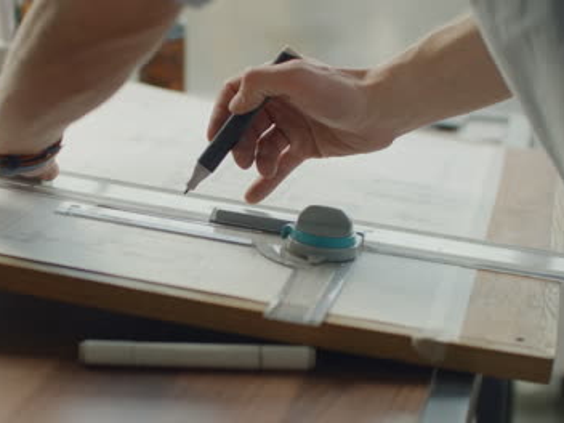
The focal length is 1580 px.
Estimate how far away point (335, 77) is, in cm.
106.4
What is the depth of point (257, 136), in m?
1.113
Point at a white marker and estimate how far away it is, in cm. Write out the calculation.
Position in the image: (197, 354)
Edges: (79, 353), (314, 358)
Span in the image = √((314 - 79)² + (358 - 353)²) = 235 px
Physical span ≈ 14.1 cm
Depth = focal length · physical span / span in the image = 1580 · 14.1 / 235 = 94.8 cm
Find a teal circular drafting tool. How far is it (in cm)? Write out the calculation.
Position in the image: (322, 236)
Edges: (282, 231), (361, 239)
Span in the image = √((361 - 282)² + (239 - 231)²) = 79 px
Physical span ≈ 5.0 cm
Depth = focal length · physical span / span in the image = 1580 · 5.0 / 79 = 100.0 cm
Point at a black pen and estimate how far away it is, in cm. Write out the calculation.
Position in the image: (228, 135)
Edges: (185, 193), (292, 50)
Span in the image = √((292 - 185)² + (193 - 50)²) = 179 px
Physical span ≈ 12.0 cm
Depth = focal length · physical span / span in the image = 1580 · 12.0 / 179 = 105.9 cm
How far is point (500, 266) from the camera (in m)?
1.013
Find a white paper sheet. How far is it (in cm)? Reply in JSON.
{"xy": [157, 255], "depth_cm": 100.2}
